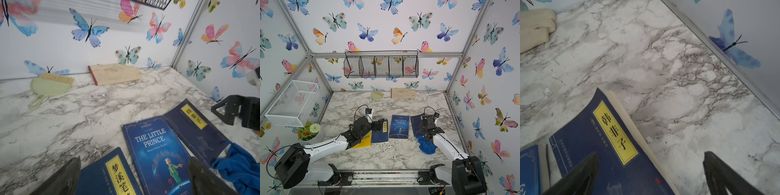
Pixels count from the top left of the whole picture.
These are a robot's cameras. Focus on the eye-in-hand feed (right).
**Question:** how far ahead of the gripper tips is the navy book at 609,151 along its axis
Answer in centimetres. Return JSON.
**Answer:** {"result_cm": 4.5}

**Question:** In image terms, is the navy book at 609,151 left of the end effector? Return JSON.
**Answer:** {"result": true}

